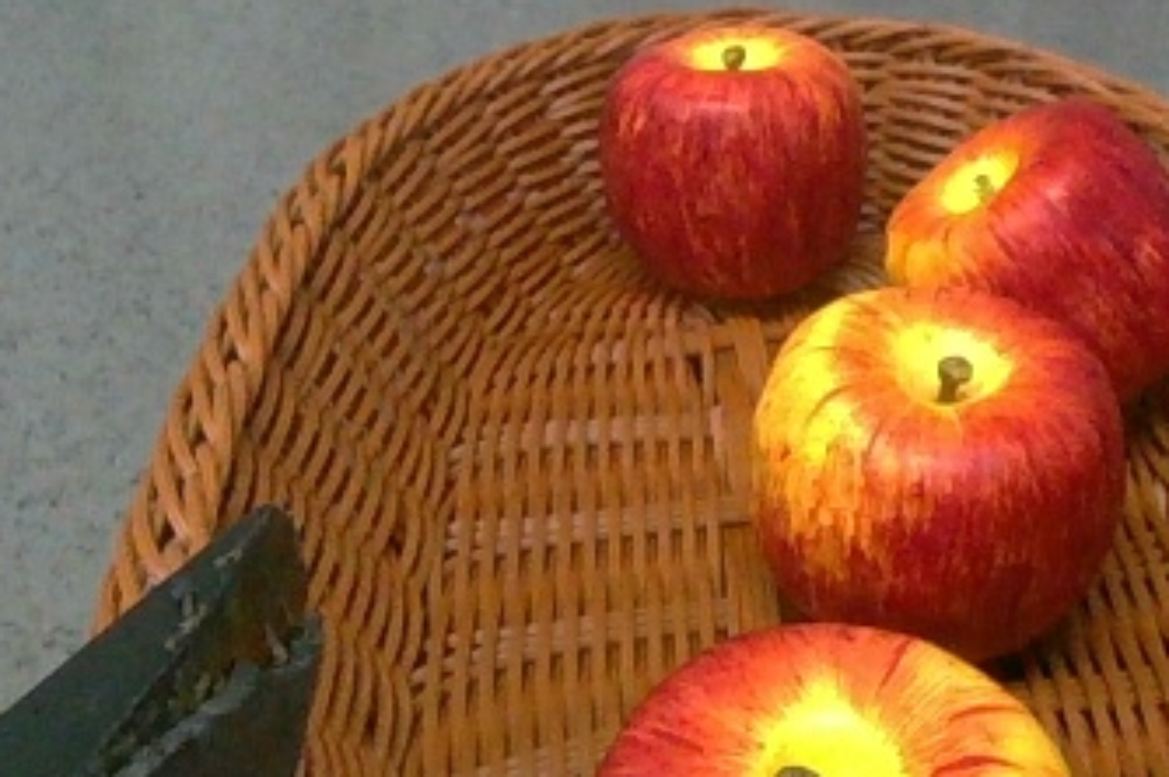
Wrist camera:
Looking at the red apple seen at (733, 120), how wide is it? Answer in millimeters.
Somewhere near 67 millimeters.
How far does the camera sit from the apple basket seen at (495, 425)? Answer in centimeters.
About 33.8 centimeters.
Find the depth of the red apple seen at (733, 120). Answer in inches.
Looks like 13.4 inches.
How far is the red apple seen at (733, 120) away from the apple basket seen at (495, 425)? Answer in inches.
About 3.7 inches apart.
